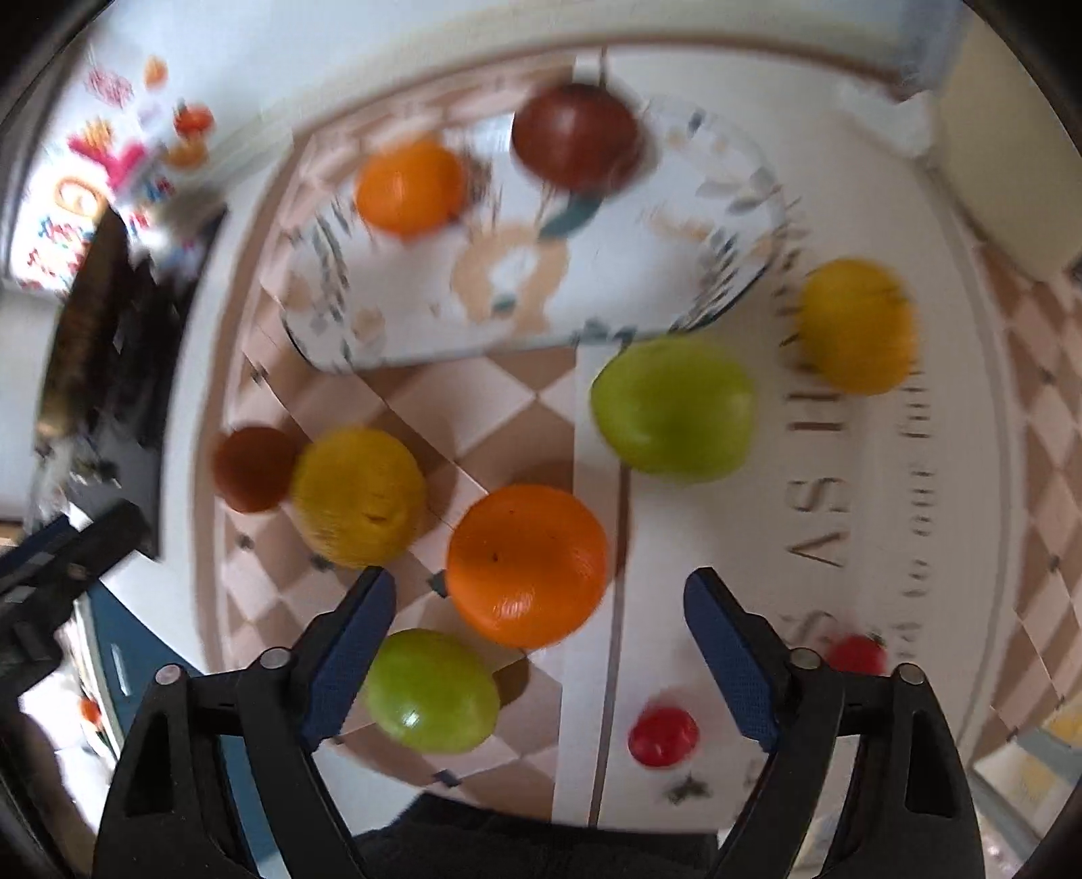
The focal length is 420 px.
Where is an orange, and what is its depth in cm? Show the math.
Location: (527, 554)
Opposite edges: (446, 566), (606, 566)
Size in pixels = 606 - 446 = 160 px
Actual size ≈ 5.7 cm
Depth = focal length * actual size / size in pixels = 420 * 5.7 / 160 = 15.0 cm
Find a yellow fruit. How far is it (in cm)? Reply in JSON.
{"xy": [858, 322], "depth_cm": 11.0}
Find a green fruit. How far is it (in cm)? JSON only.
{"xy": [430, 694], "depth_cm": 14.1}
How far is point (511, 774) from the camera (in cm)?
17.2
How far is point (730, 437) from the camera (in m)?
0.126
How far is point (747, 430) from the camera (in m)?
0.129
